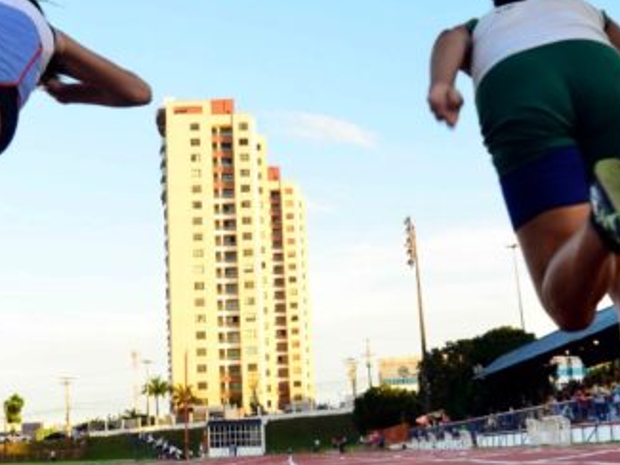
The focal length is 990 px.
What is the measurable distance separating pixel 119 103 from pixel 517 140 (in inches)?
52.1

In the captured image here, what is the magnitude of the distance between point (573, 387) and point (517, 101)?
4771cm

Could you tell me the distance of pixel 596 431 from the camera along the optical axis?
74.7 ft

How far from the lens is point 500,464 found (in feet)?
20.9

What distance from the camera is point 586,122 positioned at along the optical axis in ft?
10.5

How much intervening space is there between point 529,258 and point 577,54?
0.67 metres

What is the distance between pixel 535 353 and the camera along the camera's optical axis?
1860 inches

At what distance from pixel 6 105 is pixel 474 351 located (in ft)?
263

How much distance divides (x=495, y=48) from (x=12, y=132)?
1616mm

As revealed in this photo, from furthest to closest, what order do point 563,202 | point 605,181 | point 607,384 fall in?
point 607,384, point 563,202, point 605,181

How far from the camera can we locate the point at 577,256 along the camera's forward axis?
2.71 m

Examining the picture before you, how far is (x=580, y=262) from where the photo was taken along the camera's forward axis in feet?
8.88

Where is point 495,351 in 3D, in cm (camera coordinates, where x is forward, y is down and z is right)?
(7982, 944, 1455)

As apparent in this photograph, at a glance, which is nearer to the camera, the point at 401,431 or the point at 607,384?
the point at 607,384

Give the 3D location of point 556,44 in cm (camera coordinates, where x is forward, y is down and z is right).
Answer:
(321, -60, 78)

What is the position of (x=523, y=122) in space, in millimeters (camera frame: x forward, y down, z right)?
(3164, -345, 666)

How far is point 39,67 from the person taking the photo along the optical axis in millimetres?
2739

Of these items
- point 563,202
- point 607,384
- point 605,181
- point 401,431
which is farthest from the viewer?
point 401,431

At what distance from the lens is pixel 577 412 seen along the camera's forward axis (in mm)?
24558

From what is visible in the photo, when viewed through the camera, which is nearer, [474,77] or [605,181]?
[605,181]

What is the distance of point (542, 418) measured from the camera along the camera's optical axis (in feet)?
85.5

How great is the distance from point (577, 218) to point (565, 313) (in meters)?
0.29

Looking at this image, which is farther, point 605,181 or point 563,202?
point 563,202
